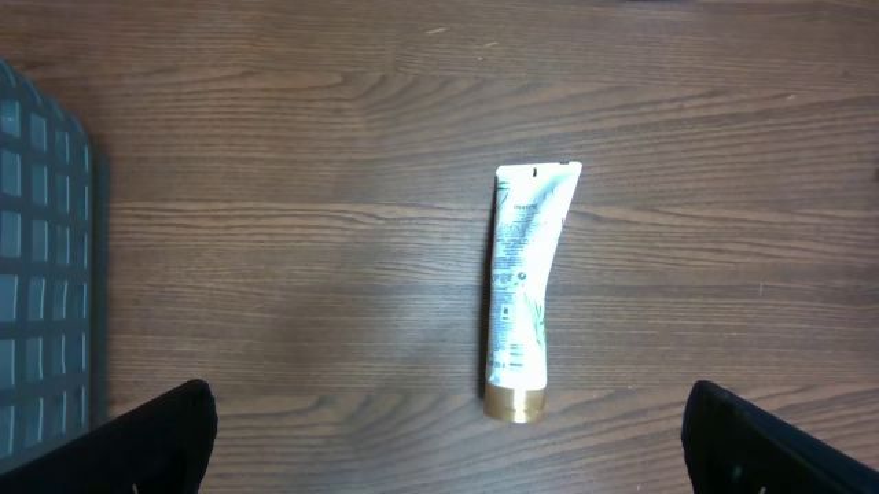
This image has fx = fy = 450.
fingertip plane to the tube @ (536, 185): 11 inches.
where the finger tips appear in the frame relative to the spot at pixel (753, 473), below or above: Above.
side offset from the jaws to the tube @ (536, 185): Right 3 inches.
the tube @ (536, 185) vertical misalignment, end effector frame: Down 2 inches.
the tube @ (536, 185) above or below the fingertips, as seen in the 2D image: Above.
